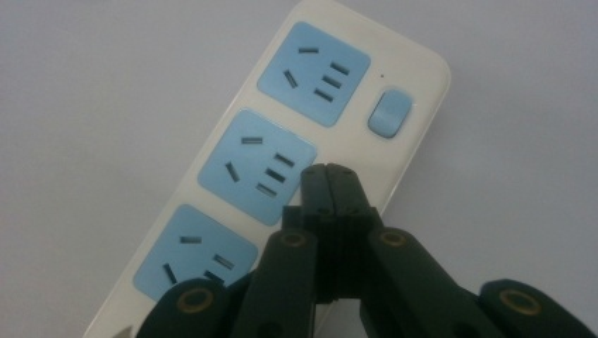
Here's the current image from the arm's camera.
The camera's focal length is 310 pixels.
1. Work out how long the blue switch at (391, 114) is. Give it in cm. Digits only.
1.9
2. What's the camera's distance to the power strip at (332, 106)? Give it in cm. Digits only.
11.5
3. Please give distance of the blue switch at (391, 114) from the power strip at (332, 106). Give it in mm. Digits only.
22
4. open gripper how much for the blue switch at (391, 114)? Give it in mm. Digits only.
11
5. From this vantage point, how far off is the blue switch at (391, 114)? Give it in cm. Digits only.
11.3
